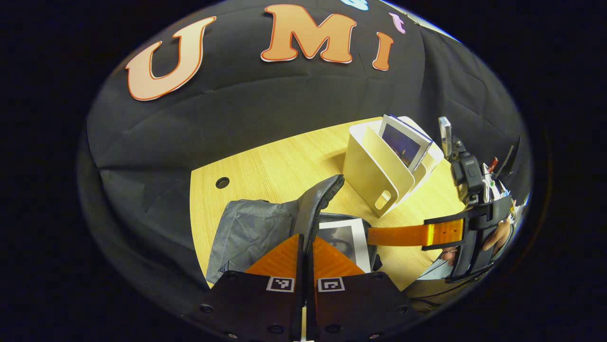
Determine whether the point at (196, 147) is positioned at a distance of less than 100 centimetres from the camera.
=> Yes.
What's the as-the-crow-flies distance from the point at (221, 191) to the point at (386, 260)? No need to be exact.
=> 56 centimetres.
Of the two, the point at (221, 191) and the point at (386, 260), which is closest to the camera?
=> The point at (386, 260).
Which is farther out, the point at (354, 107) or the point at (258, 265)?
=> The point at (354, 107).
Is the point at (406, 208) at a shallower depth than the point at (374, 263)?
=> No.
